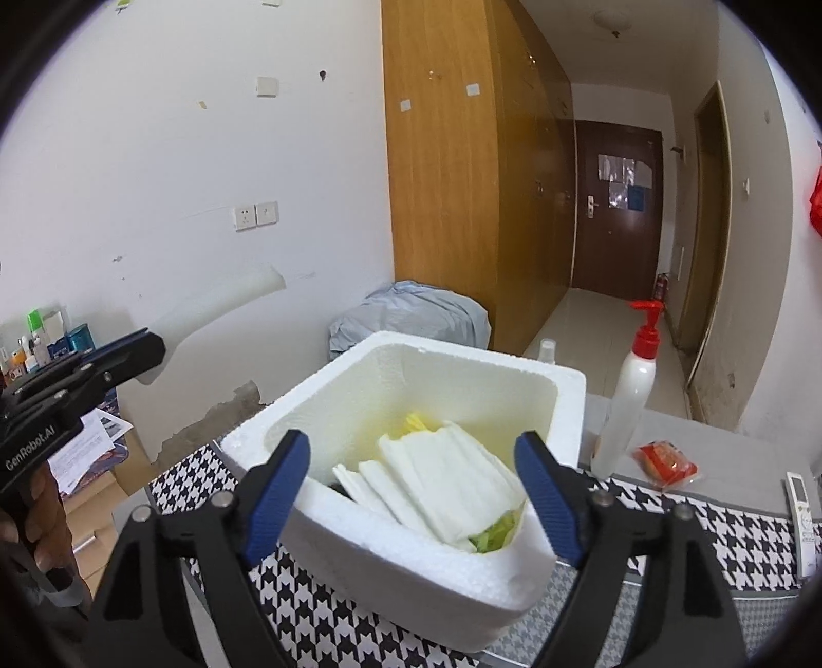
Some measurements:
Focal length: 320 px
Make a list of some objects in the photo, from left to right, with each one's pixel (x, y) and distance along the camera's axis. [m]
1. white styrofoam box: [449, 596]; 0.091 m
2. wooden wardrobe: [481, 151]; 1.121 m
3. green leafy vegetable: [497, 536]; 0.161 m
4. brown door: [619, 225]; 2.745 m
5. clear plastic bottle: [635, 383]; 0.239 m
6. red fire extinguisher: [661, 286]; 2.550 m

